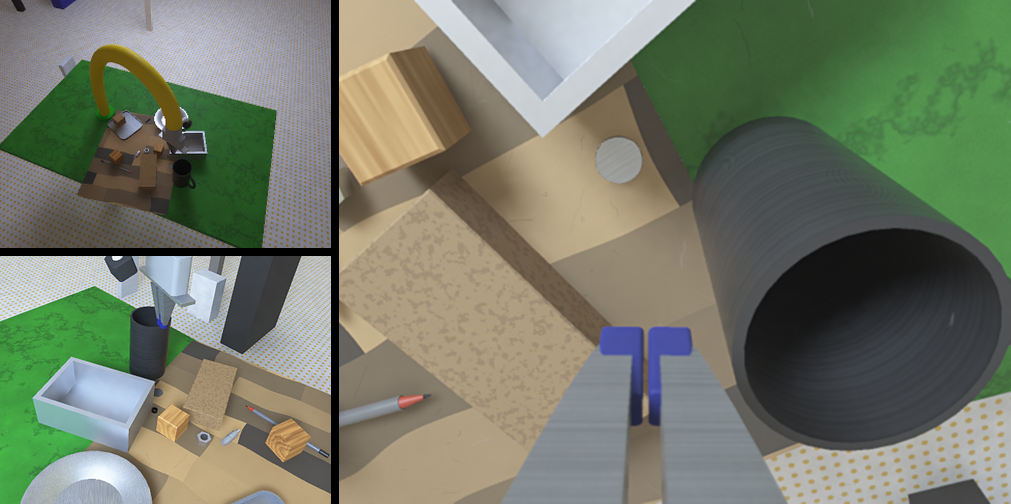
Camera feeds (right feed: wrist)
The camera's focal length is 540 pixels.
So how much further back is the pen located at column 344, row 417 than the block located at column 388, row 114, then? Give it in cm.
8.8 centimetres
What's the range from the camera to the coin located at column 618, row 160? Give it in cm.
22.6 centimetres
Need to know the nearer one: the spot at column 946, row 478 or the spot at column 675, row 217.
The spot at column 675, row 217
